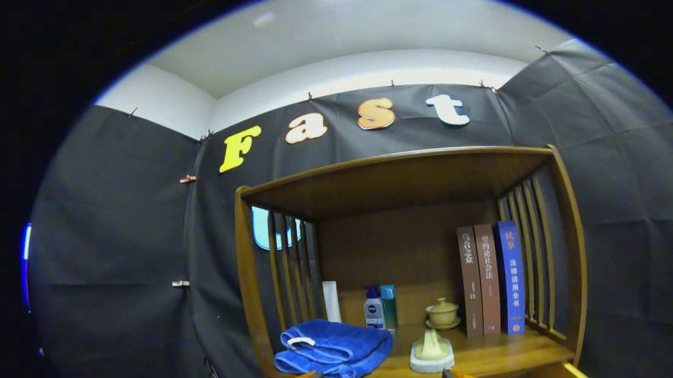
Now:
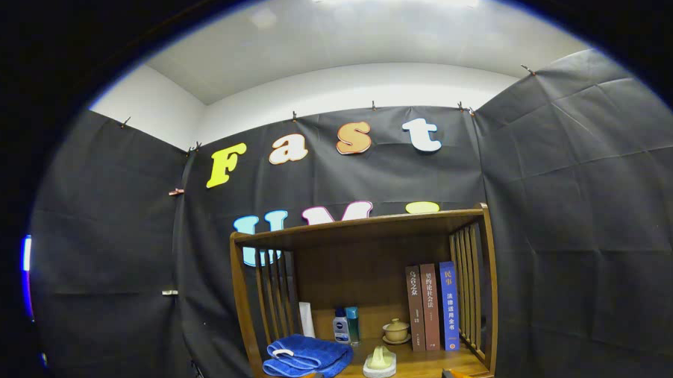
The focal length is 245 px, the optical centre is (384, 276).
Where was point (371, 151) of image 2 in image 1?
[395, 126]
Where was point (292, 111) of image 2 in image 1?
[307, 93]
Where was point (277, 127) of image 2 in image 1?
[292, 108]
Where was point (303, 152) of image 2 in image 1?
[322, 129]
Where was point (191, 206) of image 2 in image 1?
[203, 193]
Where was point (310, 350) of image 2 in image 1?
[338, 337]
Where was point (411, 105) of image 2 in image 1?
[432, 83]
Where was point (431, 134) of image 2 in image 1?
[457, 109]
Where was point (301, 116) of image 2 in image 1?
[318, 97]
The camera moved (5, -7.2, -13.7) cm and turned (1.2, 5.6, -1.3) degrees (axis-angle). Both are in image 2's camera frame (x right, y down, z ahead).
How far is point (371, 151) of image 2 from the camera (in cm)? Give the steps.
Same point in image 1: (395, 126)
Lens distortion: too large to triangulate
Estimated depth ≈ 119.1 cm
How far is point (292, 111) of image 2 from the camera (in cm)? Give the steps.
Same point in image 1: (307, 93)
Lens distortion: too large to triangulate
Estimated depth ≈ 121.6 cm
